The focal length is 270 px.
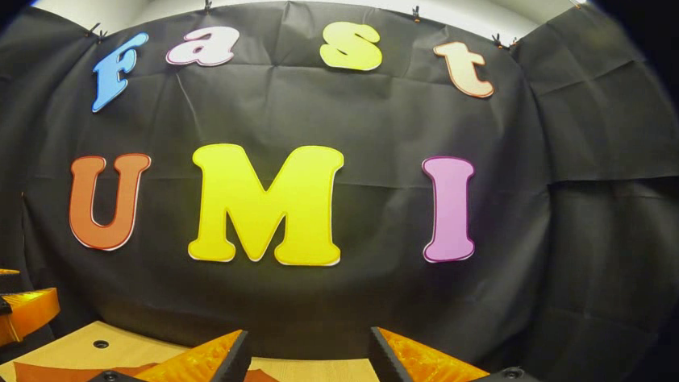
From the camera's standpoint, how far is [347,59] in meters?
0.856

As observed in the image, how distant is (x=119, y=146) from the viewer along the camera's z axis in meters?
0.496

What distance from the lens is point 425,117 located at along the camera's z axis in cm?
78.3

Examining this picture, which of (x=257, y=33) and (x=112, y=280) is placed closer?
(x=112, y=280)

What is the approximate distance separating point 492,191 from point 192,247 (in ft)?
2.865

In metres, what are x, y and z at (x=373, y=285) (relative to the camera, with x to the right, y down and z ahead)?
(0.089, 0.261, 0.593)

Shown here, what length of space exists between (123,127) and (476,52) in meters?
1.458

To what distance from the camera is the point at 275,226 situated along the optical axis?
0.572 m

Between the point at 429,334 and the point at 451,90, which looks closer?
the point at 429,334

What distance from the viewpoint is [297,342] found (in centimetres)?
56.1

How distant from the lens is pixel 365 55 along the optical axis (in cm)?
88.8

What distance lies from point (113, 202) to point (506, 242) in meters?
1.152

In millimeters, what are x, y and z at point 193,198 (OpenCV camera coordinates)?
(-349, 14, 549)

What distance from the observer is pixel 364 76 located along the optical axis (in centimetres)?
79.3

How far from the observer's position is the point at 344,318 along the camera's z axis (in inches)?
22.72

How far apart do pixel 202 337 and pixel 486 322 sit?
0.862 metres

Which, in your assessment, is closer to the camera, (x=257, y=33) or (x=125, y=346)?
(x=125, y=346)

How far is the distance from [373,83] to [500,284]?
32.96 inches

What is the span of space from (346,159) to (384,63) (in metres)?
0.543

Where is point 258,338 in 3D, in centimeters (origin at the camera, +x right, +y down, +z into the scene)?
(-20.3, 43.3, 54.3)

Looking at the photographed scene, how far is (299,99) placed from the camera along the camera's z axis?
70.3 centimetres
